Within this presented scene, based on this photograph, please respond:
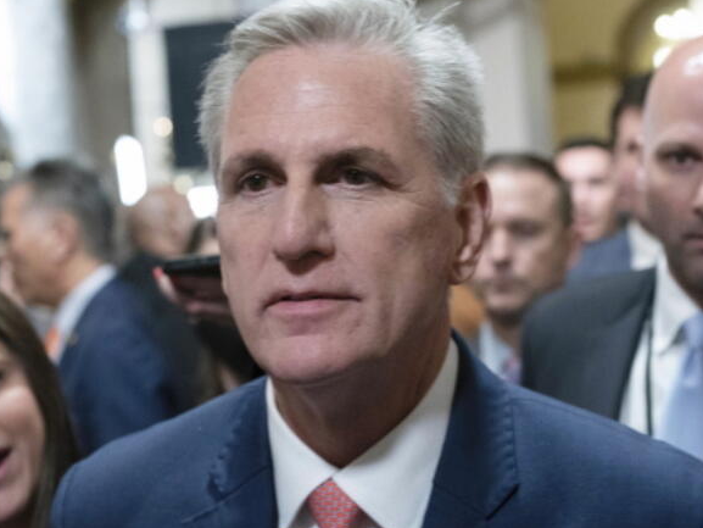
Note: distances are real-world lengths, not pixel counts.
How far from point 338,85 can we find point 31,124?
10.7m

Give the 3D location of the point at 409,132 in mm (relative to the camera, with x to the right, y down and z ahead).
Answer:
(55, -123, 1612)

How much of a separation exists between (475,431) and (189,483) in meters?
0.29

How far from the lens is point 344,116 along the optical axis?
62.3 inches

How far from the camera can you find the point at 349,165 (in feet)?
5.21

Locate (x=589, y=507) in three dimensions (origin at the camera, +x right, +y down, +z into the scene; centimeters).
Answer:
(22, 23, 159)

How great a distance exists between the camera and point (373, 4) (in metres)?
1.65

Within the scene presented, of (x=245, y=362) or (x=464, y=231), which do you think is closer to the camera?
(x=464, y=231)

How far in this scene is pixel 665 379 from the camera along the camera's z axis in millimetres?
2645

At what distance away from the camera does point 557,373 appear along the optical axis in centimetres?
275

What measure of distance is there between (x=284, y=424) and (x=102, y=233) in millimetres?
3799

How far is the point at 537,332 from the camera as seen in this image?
9.37 feet

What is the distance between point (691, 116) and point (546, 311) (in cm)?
44

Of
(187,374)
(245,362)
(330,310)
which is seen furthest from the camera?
(187,374)

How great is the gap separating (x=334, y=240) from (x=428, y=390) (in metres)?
0.20

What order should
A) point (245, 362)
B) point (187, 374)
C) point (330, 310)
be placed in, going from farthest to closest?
point (187, 374) → point (245, 362) → point (330, 310)

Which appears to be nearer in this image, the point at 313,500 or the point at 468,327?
the point at 313,500

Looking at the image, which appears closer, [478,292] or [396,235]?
[396,235]

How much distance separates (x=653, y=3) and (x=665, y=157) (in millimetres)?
20289

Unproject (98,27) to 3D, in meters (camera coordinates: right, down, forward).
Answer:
(-2.15, -2.00, 14.62)

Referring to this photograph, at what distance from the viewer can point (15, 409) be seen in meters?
2.61

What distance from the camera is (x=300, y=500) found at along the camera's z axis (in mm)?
1647

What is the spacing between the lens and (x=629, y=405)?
2679 mm
